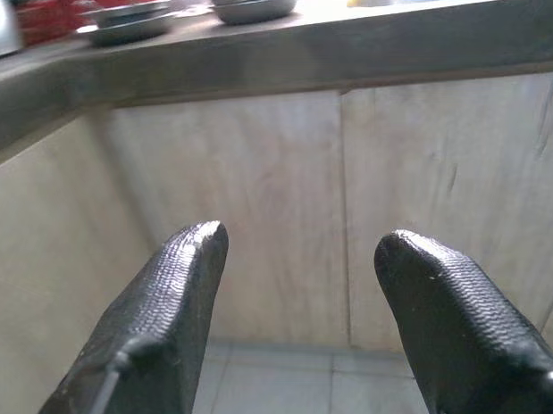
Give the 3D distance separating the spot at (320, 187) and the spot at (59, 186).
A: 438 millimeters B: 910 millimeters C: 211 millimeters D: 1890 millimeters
A: 438 millimeters

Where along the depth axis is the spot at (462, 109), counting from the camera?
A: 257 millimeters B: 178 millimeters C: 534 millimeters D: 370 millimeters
C: 534 millimeters

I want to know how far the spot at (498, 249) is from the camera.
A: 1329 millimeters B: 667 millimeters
B: 667 millimeters

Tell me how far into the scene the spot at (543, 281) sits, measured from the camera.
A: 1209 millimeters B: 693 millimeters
B: 693 millimeters

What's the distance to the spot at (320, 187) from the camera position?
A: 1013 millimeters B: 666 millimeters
B: 666 millimeters

